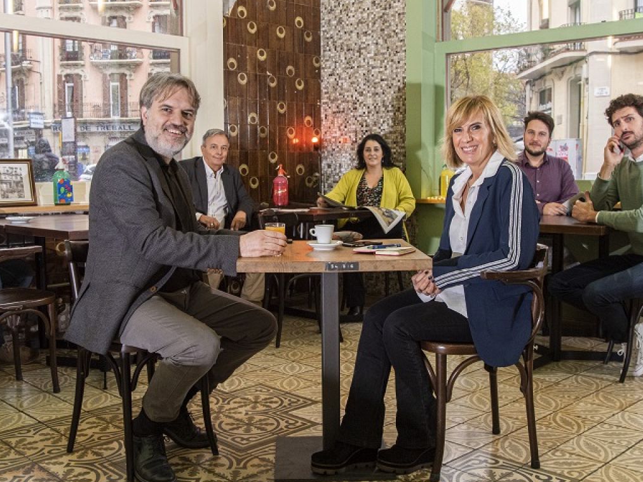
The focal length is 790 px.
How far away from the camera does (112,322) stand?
274 centimetres

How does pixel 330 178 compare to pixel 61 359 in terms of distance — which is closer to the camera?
pixel 61 359

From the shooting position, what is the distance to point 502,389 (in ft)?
13.3

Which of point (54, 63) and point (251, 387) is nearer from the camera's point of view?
point (251, 387)

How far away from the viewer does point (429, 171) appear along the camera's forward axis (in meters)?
6.47

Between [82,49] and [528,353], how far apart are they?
4202mm

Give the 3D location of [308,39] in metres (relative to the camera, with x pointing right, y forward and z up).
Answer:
(-0.12, 6.99, 1.80)

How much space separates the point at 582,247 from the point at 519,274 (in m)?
3.11

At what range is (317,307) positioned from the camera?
5.69 metres

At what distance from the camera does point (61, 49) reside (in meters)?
5.63

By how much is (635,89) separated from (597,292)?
1.96 meters

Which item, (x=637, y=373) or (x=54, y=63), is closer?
(x=637, y=373)

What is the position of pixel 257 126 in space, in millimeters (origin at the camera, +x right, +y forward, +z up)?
(-540, 6623, 971)

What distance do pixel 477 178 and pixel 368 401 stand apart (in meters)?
0.95

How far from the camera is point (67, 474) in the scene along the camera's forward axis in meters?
2.91

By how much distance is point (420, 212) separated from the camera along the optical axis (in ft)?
21.4

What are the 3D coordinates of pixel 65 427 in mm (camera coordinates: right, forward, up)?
(-1128, 3450, -824)

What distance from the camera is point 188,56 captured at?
6.21m

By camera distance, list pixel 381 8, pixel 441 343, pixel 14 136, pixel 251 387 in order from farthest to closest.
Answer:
pixel 381 8 > pixel 14 136 > pixel 251 387 > pixel 441 343

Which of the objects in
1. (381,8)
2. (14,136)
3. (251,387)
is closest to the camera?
(251,387)

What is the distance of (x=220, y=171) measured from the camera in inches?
220

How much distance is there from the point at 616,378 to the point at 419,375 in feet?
6.26

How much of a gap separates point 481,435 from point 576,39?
11.5 feet
